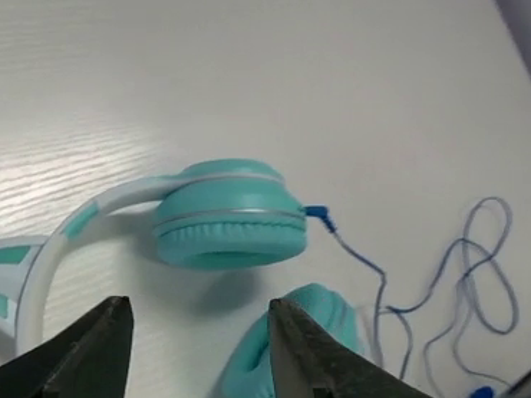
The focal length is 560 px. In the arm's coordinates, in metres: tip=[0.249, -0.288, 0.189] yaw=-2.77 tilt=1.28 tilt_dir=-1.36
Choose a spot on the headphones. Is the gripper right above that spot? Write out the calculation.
Headphones: pixel (230, 217)
Where the gripper would land: (49, 379)
Offset right in the image: about 0.069 m
Offset up in the image: about 0.077 m
Image right, in the arm's axes = (cos(yaw), sin(yaw)) = (cos(-2.77), sin(-2.77)) = (-0.932, -0.363)
Image up, in the arm's axes = (-sin(yaw), cos(yaw)) = (0.363, -0.932)
Move = offset right * image right + offset up * image up = 0.069 * (-0.932, -0.363) + 0.077 * (0.363, -0.932) = (-0.036, -0.097) m
New position = tip + move = (0.249, -0.288) + (-0.036, -0.097) = (0.213, -0.385) m
Distance to move = sqrt((-0.036)^2 + (-0.097)^2) = 0.103 m
Lined up (within 0.02 m)? 0.103 >= 0.02, so no
